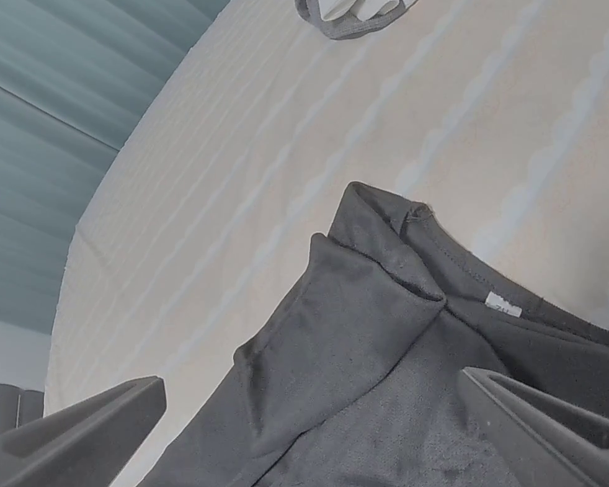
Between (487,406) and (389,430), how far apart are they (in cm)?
11.4

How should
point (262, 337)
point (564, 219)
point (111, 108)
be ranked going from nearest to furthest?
point (564, 219), point (262, 337), point (111, 108)

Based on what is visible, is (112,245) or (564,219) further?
(112,245)

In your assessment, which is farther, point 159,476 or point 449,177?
point 159,476

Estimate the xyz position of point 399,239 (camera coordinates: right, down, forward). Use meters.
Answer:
(0.061, -0.002, 0.204)

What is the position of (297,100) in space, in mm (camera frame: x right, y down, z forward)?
(-9, -173, 367)

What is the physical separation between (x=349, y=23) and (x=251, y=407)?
1.309ft

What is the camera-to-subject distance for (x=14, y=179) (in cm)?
124.5

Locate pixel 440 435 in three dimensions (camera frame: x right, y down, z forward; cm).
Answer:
(7.1, 10.2, 15.0)

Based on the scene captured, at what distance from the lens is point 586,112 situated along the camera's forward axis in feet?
0.485

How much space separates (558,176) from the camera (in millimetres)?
154

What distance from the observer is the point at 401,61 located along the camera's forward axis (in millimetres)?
271

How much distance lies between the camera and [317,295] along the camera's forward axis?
240mm

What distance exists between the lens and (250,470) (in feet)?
0.727

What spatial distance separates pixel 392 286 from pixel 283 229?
135mm

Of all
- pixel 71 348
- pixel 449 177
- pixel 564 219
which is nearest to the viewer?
pixel 564 219

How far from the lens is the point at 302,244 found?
0.908 feet

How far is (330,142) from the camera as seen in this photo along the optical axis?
0.297 m

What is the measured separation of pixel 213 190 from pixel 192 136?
221 millimetres

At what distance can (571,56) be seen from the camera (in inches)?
6.30

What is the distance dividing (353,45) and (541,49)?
0.211m

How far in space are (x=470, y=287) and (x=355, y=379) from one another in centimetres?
9.1

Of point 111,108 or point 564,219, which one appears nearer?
point 564,219
